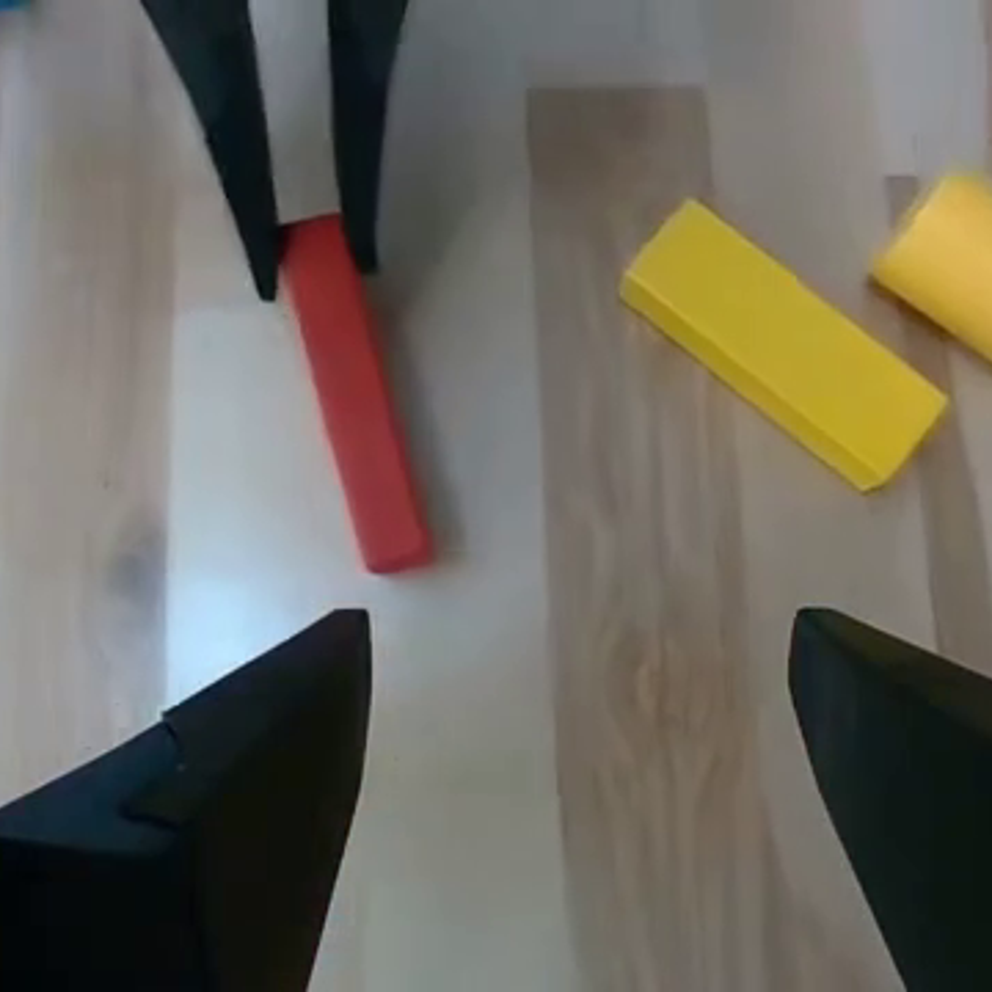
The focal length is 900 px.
### If you rotated the image a full 360 degrees, which side of the yellow block near <728, 304> would the red block near <326, 279> be on, left or right?
A. right
B. left
B

### If I want to set a napkin beside the yellow block near <728, 304> on the side away from the red block near <326, 279>, which side of the yellow block near <728, 304> is that in the image, right or left?
A. left
B. right
B

